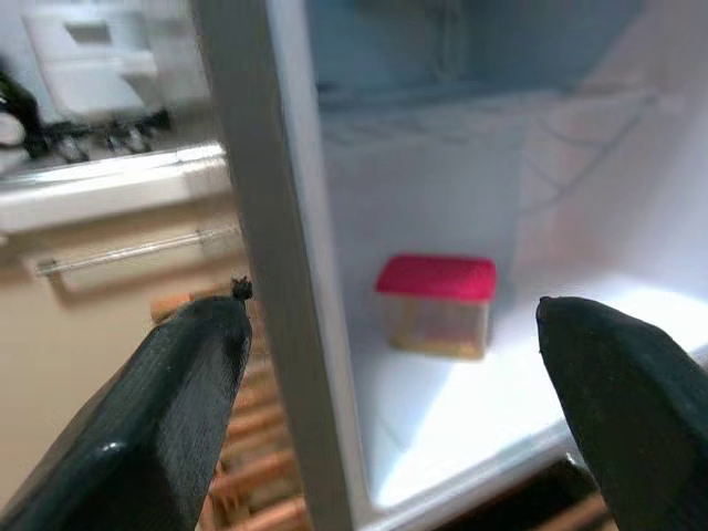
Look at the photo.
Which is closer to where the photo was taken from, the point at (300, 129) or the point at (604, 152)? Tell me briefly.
The point at (300, 129), by the look of it.
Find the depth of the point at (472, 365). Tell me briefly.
37.5 cm, roughly.
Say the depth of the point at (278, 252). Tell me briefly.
About 18.2 cm.
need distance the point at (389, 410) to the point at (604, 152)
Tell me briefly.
Around 33.3 cm.
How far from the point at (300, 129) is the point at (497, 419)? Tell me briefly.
25.8 cm or so.
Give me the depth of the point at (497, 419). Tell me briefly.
Somewhere near 32.6 cm.
